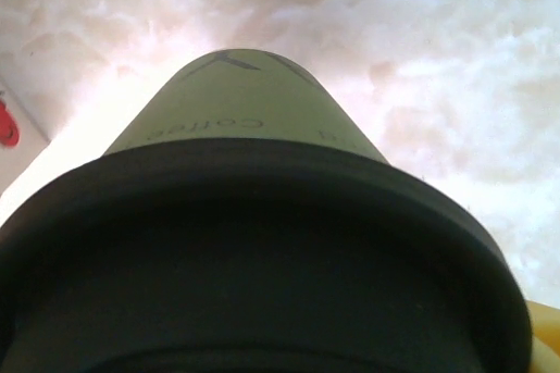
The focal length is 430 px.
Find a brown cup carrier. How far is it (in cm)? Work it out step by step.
Pixel: (243, 244)
Endpoints: (5, 224), (477, 224)
Span in pixels = 477 - 5 = 472 px
Physical span ~ 6.7 cm
Depth = focal length * physical span / span in pixels = 430 * 6.7 / 472 = 6.1 cm
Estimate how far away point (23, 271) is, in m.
0.062
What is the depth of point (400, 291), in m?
0.057
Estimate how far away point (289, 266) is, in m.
0.054
